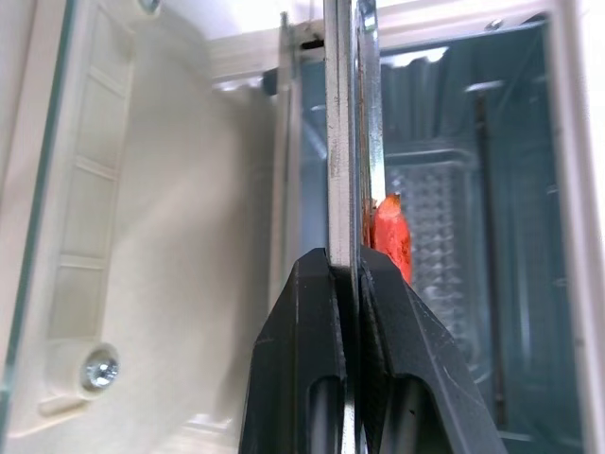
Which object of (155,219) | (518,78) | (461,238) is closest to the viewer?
(155,219)

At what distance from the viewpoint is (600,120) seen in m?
0.183

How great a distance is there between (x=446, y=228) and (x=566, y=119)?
0.600ft

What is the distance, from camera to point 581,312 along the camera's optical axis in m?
0.180

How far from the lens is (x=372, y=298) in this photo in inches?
2.63

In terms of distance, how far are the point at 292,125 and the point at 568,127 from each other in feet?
0.470

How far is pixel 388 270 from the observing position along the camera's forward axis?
74 millimetres

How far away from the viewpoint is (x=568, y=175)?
186mm

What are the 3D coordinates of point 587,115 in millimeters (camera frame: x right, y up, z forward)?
(145, 56, 184)

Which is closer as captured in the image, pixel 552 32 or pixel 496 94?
pixel 552 32

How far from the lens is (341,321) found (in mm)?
72

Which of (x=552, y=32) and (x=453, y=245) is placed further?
(x=453, y=245)

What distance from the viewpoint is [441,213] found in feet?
1.200

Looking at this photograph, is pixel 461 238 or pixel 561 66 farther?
pixel 461 238

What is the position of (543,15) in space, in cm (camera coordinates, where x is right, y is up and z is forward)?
(13.3, 11.4, 20.0)

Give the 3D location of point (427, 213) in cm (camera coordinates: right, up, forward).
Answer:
(13.0, 1.3, 37.1)

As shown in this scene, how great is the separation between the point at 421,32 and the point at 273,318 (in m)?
0.231

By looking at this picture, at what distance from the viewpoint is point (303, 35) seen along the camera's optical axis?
0.233 meters

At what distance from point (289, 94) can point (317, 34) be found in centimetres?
4.9

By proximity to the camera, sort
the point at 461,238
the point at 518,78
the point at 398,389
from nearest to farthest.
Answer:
the point at 398,389 → the point at 518,78 → the point at 461,238

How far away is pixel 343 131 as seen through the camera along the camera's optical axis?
0.072 meters
